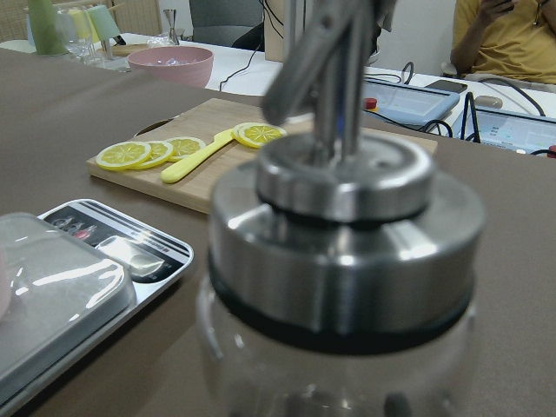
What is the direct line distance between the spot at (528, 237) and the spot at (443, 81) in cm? About 82.9 cm
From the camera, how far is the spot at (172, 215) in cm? About 37.7 cm
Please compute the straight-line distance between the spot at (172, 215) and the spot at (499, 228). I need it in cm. About 30.1 cm
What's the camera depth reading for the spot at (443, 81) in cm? About 106.7 cm
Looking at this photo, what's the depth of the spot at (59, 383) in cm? About 23.4 cm
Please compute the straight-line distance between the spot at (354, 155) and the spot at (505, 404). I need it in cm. About 16.4 cm
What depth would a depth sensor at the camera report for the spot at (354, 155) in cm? About 22.8 cm
